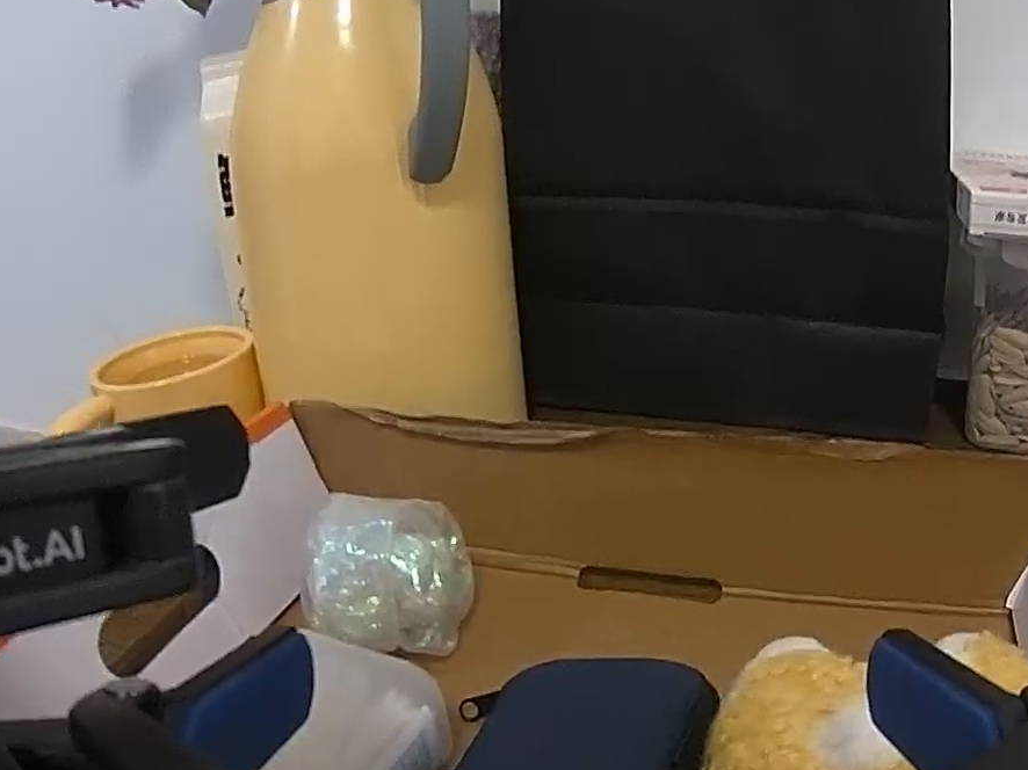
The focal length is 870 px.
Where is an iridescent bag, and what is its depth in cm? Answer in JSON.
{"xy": [389, 576], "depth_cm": 28.5}
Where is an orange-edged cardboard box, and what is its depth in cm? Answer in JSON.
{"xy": [708, 478], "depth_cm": 32.4}
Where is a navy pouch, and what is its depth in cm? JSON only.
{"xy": [580, 768], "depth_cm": 21.8}
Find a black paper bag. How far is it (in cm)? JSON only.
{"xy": [725, 142], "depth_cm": 44.6}
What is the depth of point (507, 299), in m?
0.43
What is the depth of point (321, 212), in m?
0.37
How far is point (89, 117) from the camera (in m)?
0.71
